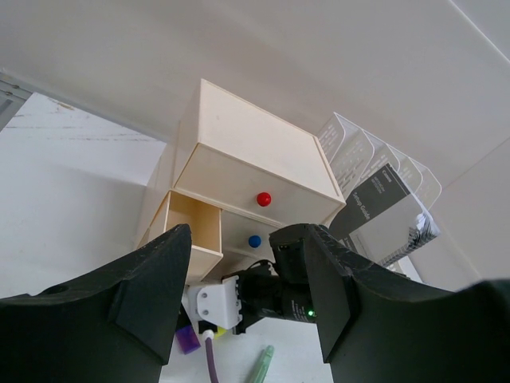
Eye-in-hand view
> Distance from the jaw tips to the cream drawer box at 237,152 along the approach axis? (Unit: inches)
About 7.8 inches.
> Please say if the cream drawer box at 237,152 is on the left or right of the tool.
Left.
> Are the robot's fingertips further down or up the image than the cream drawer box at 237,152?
Down.
